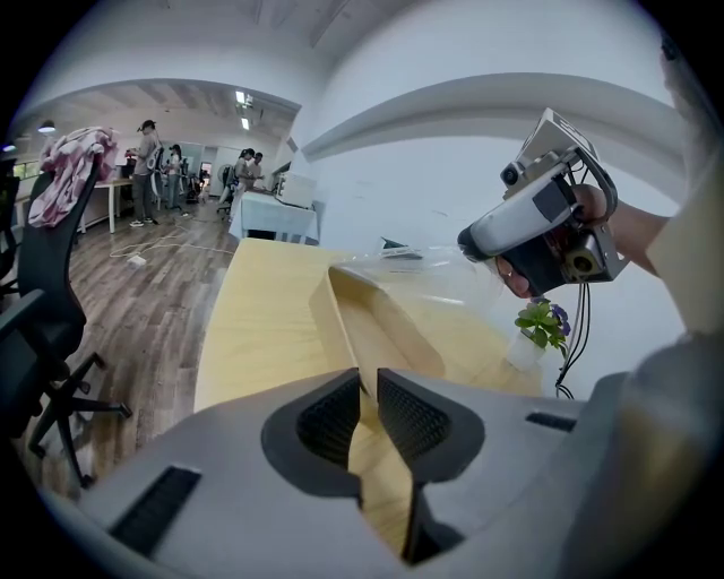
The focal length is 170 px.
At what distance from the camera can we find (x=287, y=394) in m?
0.073

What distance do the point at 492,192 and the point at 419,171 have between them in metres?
0.353

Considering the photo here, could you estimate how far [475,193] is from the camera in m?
0.481

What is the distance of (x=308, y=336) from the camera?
0.634 feet

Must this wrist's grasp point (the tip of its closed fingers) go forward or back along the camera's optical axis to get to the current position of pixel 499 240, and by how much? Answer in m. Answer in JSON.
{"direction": "back", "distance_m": 0.026}

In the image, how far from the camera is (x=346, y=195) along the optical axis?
44.97 inches

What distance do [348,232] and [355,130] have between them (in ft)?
2.701

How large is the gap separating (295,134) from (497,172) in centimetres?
253.3

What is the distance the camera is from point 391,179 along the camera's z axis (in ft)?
2.593

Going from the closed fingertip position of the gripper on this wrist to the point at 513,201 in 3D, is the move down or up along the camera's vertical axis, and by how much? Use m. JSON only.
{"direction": "up", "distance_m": 0.104}

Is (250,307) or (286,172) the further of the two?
(286,172)

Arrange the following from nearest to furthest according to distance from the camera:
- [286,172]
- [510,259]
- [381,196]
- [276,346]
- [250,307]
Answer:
[510,259], [276,346], [250,307], [381,196], [286,172]

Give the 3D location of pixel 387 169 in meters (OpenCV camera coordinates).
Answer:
(0.125, -0.639, 0.818)

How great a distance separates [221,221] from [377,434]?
4.198 meters

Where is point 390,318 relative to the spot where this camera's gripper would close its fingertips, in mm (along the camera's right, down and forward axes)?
(26, -12, 109)

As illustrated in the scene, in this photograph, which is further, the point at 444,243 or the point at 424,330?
the point at 444,243

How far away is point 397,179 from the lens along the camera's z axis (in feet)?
2.503

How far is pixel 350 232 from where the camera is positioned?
42.86 inches

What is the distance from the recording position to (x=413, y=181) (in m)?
0.688

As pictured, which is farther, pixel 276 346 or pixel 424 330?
pixel 424 330

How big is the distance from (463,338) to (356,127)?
143.9cm

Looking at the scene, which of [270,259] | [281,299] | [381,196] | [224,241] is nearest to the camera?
[281,299]

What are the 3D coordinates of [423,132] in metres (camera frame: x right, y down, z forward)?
(0.280, -0.727, 0.621)

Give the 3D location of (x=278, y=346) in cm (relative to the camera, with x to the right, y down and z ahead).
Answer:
(-9.1, 6.5, 16.6)

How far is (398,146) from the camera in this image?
2.445ft

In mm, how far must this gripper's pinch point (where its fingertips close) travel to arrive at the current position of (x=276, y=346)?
116

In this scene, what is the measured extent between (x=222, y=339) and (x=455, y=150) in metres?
0.859
